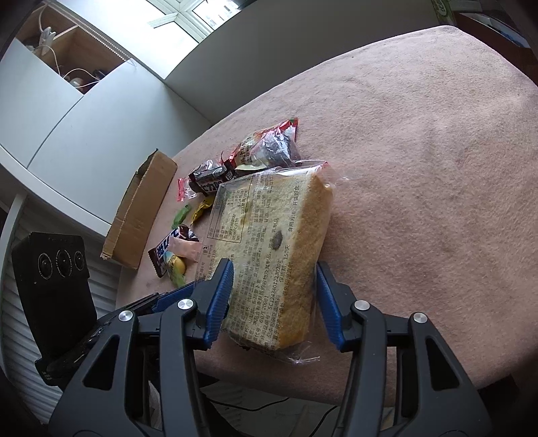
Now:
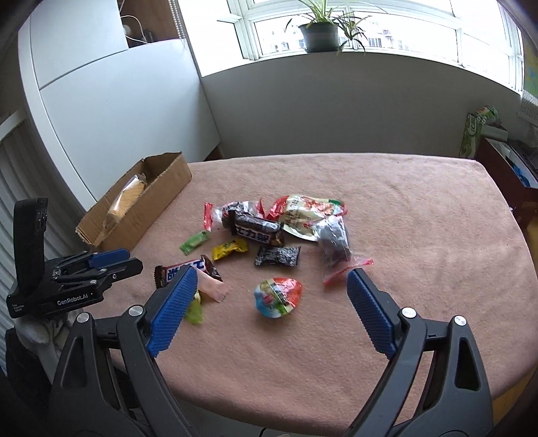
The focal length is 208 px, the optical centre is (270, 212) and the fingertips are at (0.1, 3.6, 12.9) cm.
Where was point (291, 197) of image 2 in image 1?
[246, 138]
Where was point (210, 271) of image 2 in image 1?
[186, 235]
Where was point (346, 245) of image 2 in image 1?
[287, 156]
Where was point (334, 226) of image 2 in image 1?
[270, 141]
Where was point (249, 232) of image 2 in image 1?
[209, 186]
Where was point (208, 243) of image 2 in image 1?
[190, 213]
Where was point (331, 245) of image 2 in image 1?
[271, 162]
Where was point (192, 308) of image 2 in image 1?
[175, 274]
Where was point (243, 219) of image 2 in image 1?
[200, 176]
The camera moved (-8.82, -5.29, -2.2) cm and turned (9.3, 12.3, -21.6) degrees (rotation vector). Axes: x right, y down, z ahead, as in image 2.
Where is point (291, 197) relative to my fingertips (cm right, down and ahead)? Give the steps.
Same point in image 1: (246, 138)
Lens distortion: small
Without the rotation = (246, 138) rotated by (-9.3, -12.3, 21.6) degrees = (225, 160)
Disparity in x = 225 - 291 = -66 px
Pixels from centre = 225 - 270 = -45 px
Depth = (focal length · move right - pixels from centre · move ahead) / disparity = (208 · (-8.82) - (-45) · (-2.2)) / (-66) = (-1834.56 - 99) / (-66) = -1933.56 / (-66) = 29.3 cm
Right of the camera = (x - centre x) · depth / focal length = (291 - 270) · 29.3 / 208 = 3.0 cm
Down from the camera = (y - centre y) · depth / focal length = (197 - 212) · 29.3 / 208 = -2.1 cm
From the fingertips = (right, down, depth) - fingertips = (3.0, -2.1, 29.3) - (0.1, 3.6, 12.9) = (2.9, -5.7, 16.4) cm
Would the fingertips close on that exact spot? no
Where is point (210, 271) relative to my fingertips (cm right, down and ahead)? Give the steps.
Same point in image 1: (186, 235)
Lens distortion: small
Without the rotation = (186, 235) rotated by (-9.3, -12.3, 21.6) degrees = (117, 227)
Disparity in x = 117 - 210 = -93 px
Pixels from centre = 117 - 270 = -153 px
Depth = (focal length · move right - pixels from centre · move ahead) / disparity = (208 · (-8.82) - (-153) · (-2.2)) / (-93) = (-1834.56 - 336.6) / (-93) = -2171.16 / (-93) = 23.3 cm
Right of the camera ≈ -7.1 cm
Down from the camera ≈ 6.9 cm
From the fingertips = (right, down, depth) - fingertips = (-7.1, 6.9, 23.3) - (0.1, 3.6, 12.9) = (-7.2, 3.3, 10.4) cm
Would the fingertips close on that exact spot? no
